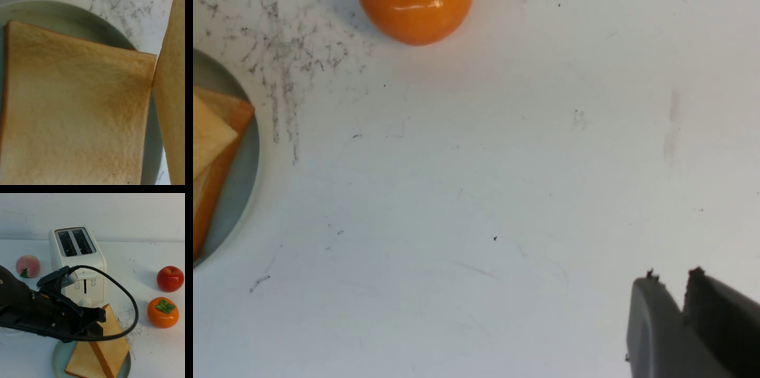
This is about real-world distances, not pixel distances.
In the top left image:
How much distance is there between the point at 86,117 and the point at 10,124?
5.1cm

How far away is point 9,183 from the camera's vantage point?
0.582ft

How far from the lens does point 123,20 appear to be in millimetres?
288

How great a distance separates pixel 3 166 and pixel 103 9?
17.1 centimetres

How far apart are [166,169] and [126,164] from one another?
0.343 ft

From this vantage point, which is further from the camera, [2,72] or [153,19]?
[153,19]

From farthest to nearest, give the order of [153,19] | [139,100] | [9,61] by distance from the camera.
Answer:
[153,19]
[139,100]
[9,61]

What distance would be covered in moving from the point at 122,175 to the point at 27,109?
89mm

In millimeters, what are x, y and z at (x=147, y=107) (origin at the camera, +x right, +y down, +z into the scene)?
(46, 12, 230)

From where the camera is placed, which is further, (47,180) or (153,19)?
(153,19)

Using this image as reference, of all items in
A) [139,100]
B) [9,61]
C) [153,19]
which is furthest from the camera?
[153,19]

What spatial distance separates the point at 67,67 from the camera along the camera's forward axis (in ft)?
0.65

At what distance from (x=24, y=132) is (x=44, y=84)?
33mm

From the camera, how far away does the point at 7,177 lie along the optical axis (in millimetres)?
177

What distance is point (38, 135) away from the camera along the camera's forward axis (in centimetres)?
18.7

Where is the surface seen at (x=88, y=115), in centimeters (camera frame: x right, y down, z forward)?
(-0.3, 1.7, 20.3)

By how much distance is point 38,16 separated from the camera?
20.2 centimetres

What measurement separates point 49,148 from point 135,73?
0.09 m

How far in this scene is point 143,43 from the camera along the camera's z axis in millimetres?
301

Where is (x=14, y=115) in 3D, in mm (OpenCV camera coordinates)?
(-48, 15, 181)

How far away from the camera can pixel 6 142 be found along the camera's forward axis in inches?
6.98

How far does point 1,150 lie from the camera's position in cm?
17.6

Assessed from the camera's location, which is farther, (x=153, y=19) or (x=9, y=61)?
(x=153, y=19)
